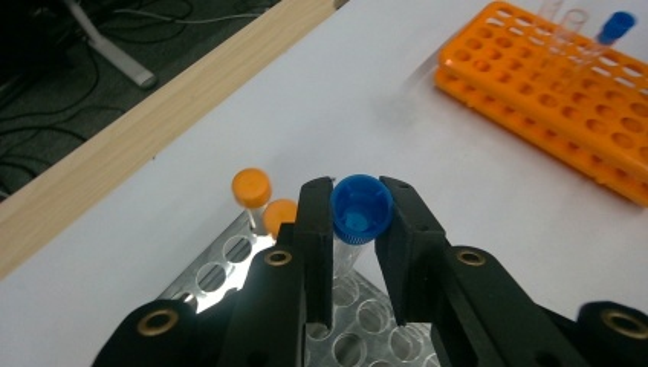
If you stretched a string from pixel (x=466, y=201) straight to the orange rack at pixel (x=560, y=86), how long would it be in centimetres? Format: JSON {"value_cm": 14.3}
From where the camera sits, does pixel (x=387, y=132) lie nearer than the metal rack at pixel (x=230, y=259)? Format: JSON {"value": false}
Find the distance between the orange rack at pixel (x=560, y=86) and the camera. Report lengths in centimetres. Format: JSON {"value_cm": 31.5}
What's the camera's distance to pixel (x=57, y=245) in centimetres? Format: JSON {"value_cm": 30.0}
In this image, which is closer: pixel (x=268, y=83) or pixel (x=483, y=243)? Format: JSON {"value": "pixel (x=483, y=243)"}
